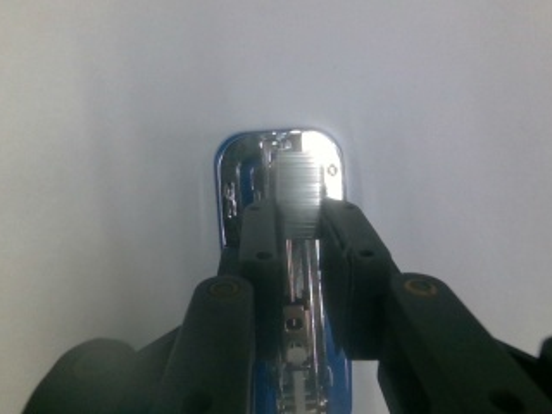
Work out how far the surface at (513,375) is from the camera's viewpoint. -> 5.0 centimeters
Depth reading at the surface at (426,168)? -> 17.6 centimeters
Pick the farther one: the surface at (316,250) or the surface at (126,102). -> the surface at (126,102)
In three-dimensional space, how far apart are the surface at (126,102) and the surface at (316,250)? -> 11.3 centimeters
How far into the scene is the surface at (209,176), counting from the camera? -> 17.3 centimeters
